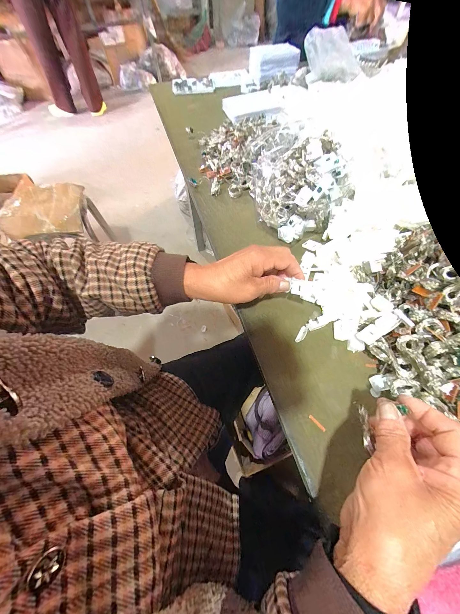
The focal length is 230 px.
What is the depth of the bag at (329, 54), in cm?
61.1
